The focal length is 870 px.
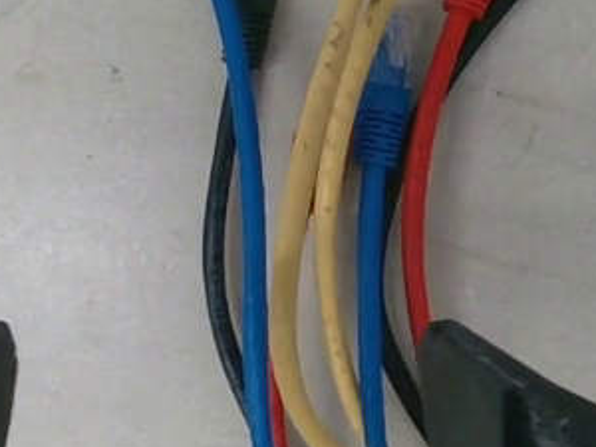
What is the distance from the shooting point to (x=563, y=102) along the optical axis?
240 millimetres

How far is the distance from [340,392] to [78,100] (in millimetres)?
117

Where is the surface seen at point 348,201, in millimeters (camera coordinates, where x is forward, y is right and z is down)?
(248, 14, -6)

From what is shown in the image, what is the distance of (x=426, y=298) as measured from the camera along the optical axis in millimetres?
240

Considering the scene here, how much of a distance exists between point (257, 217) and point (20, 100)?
0.092 meters

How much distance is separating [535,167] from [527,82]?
23mm

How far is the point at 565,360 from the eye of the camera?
0.244 meters

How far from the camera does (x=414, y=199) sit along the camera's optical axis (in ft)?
0.769

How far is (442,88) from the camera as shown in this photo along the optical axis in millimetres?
232

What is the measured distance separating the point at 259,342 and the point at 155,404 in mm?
55

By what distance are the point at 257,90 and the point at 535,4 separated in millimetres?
79

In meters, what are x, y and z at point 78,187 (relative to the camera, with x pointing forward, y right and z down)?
(0.261, -0.068, -0.011)

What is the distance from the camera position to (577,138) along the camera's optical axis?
0.240 m

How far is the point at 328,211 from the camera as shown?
0.742 ft

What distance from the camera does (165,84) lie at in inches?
10.04

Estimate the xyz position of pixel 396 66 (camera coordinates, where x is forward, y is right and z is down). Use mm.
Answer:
(235, 26, -42)

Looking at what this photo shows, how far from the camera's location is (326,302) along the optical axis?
0.769ft

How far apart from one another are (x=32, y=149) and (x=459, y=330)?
16.9 centimetres
